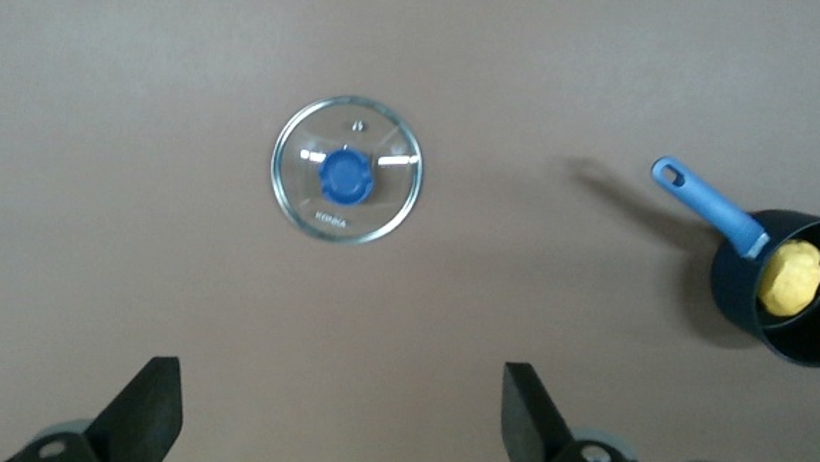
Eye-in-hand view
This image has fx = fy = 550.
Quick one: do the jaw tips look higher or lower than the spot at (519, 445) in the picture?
Higher.
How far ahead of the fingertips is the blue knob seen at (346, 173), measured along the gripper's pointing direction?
Approx. 427 mm.
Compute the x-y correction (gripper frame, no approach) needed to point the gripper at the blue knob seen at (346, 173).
Left 23 mm / up 40 mm.
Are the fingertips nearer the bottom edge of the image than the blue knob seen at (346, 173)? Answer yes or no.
Yes.
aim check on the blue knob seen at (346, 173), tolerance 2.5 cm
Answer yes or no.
no
